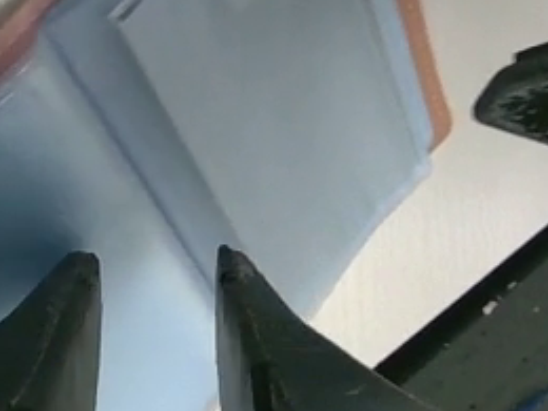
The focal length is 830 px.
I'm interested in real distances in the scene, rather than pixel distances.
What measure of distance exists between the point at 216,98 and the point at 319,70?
0.028 metres

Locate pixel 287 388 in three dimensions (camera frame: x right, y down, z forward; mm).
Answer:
(1, 19, 86)

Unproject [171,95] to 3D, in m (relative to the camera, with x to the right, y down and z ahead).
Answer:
(-0.019, -0.020, 0.147)

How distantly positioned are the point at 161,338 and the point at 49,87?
2.42 inches

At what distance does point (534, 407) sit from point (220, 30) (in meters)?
0.231

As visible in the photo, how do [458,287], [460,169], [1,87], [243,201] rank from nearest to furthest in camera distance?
[1,87] → [243,201] → [460,169] → [458,287]

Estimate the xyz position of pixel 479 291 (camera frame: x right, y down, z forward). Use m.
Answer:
(0.065, 0.027, 0.278)

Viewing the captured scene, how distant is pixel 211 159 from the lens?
159 millimetres

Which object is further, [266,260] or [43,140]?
[266,260]

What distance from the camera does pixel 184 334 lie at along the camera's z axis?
0.172 meters

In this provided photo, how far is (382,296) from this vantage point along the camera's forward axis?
23.8cm

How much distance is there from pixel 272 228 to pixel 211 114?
1.34 inches

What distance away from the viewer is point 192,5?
0.144 metres

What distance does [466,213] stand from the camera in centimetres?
25.4

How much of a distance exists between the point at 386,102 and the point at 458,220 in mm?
73

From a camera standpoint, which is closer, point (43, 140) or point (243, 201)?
point (43, 140)

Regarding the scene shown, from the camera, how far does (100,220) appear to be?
146 millimetres

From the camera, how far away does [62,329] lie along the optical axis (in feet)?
0.334

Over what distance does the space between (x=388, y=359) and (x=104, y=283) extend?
124 millimetres

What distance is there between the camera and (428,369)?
0.268 metres

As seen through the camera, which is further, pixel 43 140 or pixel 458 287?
pixel 458 287

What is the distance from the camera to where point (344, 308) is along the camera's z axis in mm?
226

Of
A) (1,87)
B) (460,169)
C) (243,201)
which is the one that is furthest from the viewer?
(460,169)
